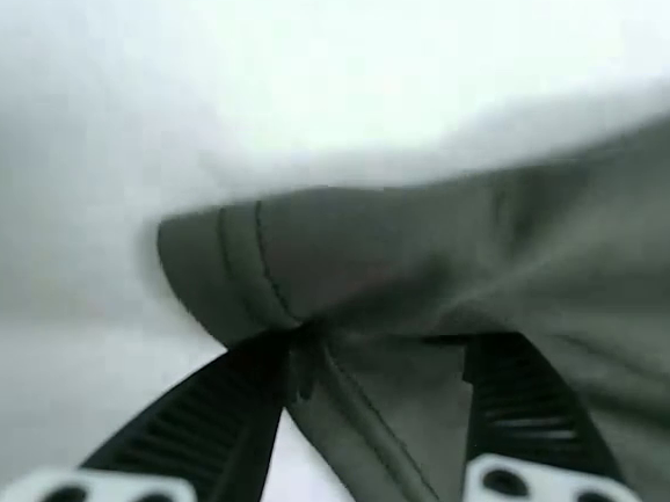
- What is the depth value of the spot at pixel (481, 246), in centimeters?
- 12 centimeters.
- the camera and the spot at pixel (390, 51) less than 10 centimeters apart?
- Yes.
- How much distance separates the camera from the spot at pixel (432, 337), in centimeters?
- 13 centimeters.
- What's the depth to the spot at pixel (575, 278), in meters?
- 0.12 meters.
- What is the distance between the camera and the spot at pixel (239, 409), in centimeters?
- 9 centimeters.
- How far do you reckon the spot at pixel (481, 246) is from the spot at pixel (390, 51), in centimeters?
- 5 centimeters.
